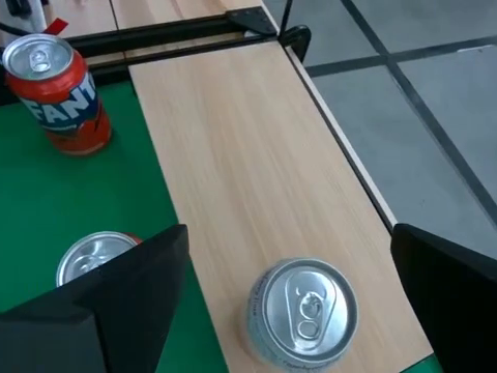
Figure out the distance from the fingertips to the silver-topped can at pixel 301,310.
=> Close to 88 mm.
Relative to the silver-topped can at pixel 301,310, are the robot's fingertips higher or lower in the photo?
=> The robot's fingertips are higher in the photo.
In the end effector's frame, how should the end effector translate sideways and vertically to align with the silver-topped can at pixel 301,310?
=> The gripper should go 8 mm to the right and 72 mm down.
